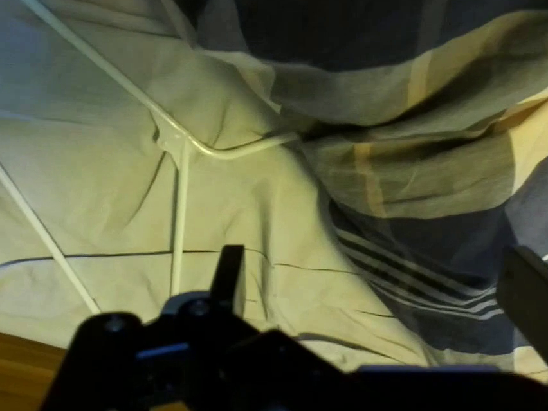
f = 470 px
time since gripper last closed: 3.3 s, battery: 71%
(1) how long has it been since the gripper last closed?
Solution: 3.3 s
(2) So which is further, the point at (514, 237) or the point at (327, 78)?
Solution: point at (514, 237)
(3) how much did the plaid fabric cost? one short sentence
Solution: i can't tell its price from the photo.
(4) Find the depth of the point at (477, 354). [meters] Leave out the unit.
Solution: 0.36
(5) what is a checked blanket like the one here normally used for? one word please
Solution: warmth
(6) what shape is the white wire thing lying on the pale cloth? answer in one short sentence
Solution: it's made of thin rods that meet at a junction, with one bending off in a curve.
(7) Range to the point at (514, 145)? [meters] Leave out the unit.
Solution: 0.25
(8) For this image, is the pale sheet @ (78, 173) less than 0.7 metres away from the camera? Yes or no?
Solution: yes
